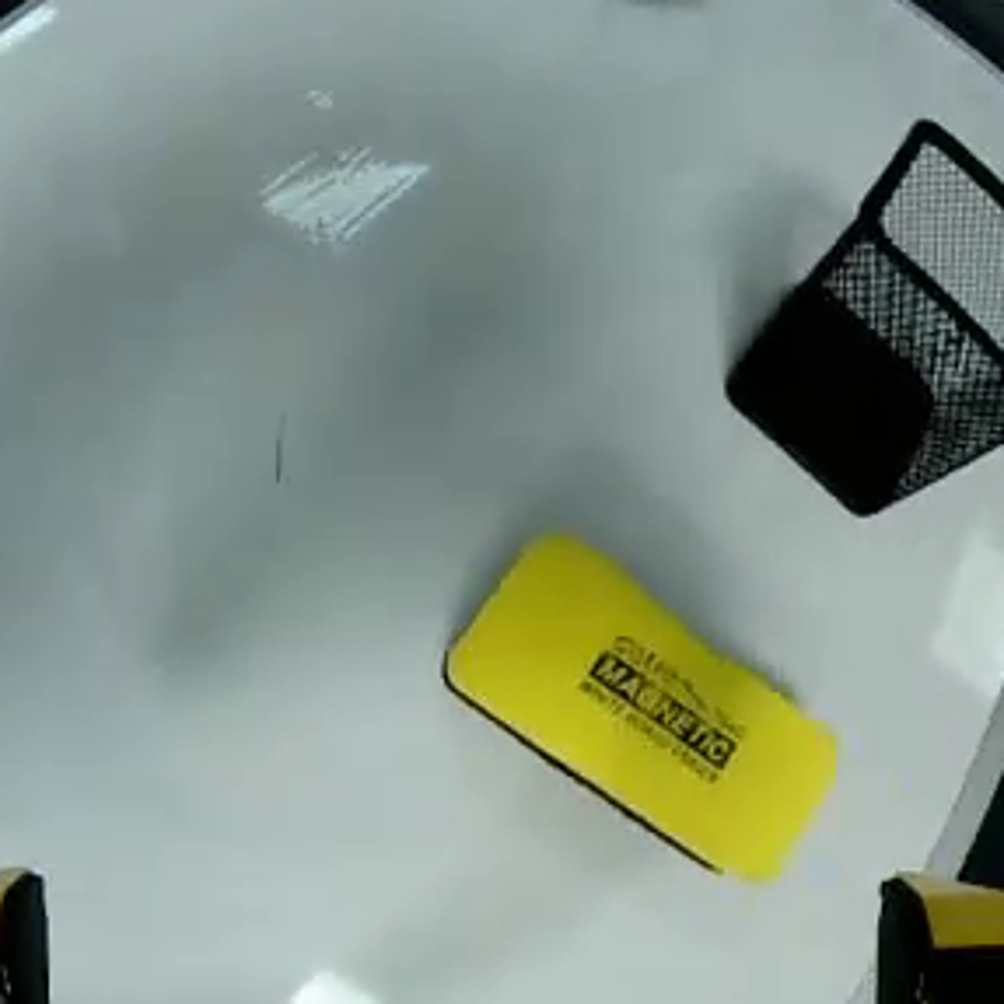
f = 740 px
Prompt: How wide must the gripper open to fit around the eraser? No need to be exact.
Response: 0.05 m

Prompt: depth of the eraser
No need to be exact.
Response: 0.18 m

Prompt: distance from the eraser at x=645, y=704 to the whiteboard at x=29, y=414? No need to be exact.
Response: 0.21 m

